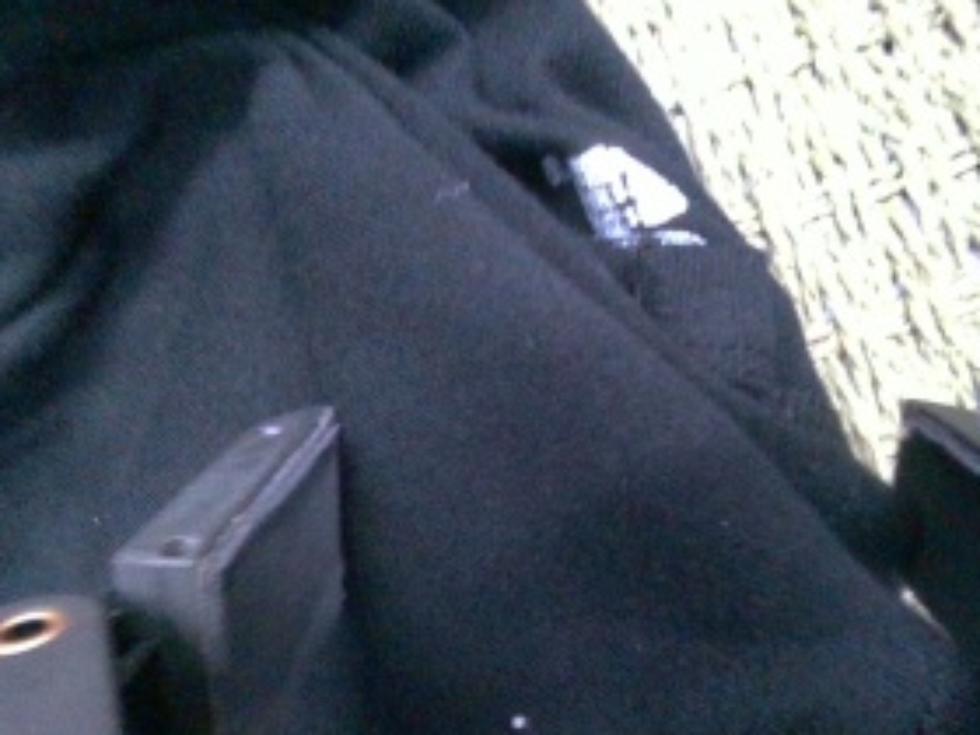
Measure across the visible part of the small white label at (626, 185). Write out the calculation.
True size ~ 1.5 cm
Edges: (606, 145), (653, 239)
Apparent size = sqrt((653 - 606)**2 + (239 - 145)**2) = 105 px
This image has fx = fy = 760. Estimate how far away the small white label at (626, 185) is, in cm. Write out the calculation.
Distance from the camera = focal length * true size / apparent size = 760 * 1.5 / 105 = 10.9 cm
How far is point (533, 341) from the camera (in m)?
0.093
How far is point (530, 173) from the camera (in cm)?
10.9
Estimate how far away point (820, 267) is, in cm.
13.1
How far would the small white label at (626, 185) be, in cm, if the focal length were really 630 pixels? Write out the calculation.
Distance from the camera = focal length * true size / apparent size = 630 * 1.5 / 105 = 9.0 cm
